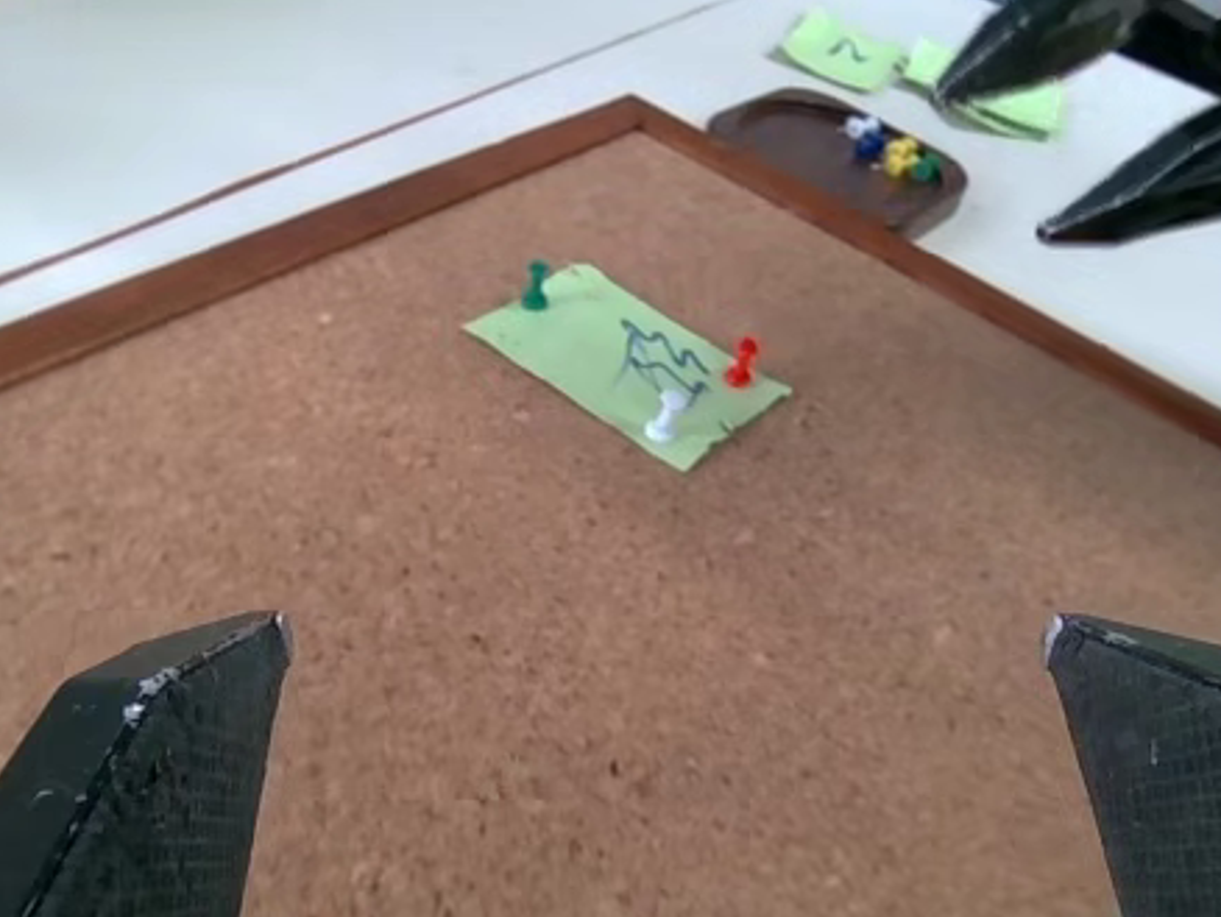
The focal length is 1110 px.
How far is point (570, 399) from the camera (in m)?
0.28
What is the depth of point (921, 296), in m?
0.35
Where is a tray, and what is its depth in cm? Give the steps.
Location: (840, 157)
Endpoints: (740, 105), (952, 211)
Apparent span = sqrt((952 - 740)**2 + (211 - 105)**2) = 237 px
Actual span ~ 9.2 cm
Depth = focal length * actual span / apparent span = 1110 * 9.2 / 237 = 43.1 cm
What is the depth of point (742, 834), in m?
0.20
